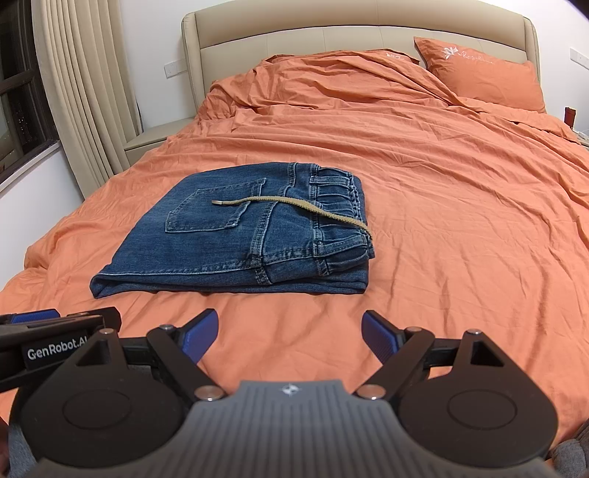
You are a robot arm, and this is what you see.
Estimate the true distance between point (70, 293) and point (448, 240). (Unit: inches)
They're about 20.3 inches apart.
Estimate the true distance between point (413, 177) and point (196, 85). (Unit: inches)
They're about 49.3 inches apart.
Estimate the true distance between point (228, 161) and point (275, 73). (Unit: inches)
They're about 23.3 inches apart.
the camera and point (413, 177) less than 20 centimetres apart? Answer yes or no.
no
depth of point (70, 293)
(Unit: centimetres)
Approximately 29.3 centimetres.
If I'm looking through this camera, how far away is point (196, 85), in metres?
Around 1.190 metres.
